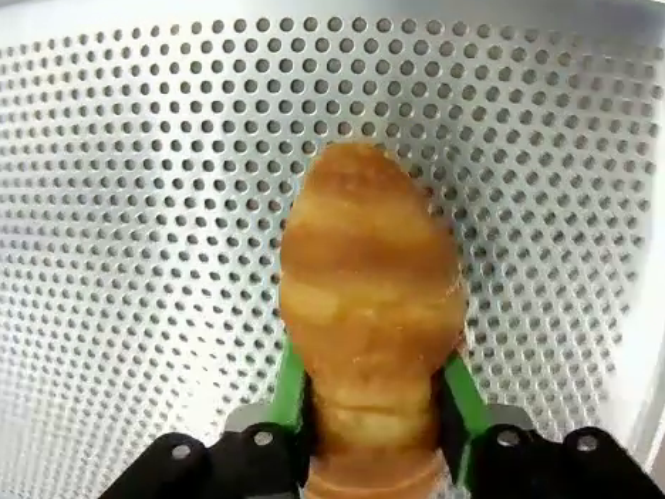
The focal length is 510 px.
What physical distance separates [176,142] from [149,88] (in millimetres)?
23

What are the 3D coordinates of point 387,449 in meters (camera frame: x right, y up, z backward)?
(0.013, -0.051, -0.124)

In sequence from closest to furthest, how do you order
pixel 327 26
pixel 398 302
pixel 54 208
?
pixel 398 302 → pixel 327 26 → pixel 54 208

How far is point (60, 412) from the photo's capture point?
229 millimetres

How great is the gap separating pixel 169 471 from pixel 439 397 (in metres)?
0.069

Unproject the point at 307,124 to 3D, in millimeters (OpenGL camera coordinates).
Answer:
(-9, 42, -171)

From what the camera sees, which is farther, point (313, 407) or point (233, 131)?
point (233, 131)

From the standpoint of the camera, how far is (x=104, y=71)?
177 mm

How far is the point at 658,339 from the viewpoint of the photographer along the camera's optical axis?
0.586ft

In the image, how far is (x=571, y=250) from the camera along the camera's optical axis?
0.173 meters

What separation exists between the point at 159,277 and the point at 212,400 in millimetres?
58

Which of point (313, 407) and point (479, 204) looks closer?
point (313, 407)

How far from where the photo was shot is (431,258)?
12.6cm

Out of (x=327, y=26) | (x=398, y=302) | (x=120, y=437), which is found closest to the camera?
(x=398, y=302)

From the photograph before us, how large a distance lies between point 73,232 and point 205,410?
9.4 cm

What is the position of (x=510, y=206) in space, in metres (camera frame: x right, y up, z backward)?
(0.062, 0.015, -0.171)

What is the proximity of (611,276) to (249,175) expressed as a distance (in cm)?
14.0

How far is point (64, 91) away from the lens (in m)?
0.178

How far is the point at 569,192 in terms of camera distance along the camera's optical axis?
0.548ft

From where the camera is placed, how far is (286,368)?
0.131m

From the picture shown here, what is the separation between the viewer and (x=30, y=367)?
223mm

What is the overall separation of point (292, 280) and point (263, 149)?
2.63 inches

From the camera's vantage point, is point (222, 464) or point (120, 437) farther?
point (120, 437)
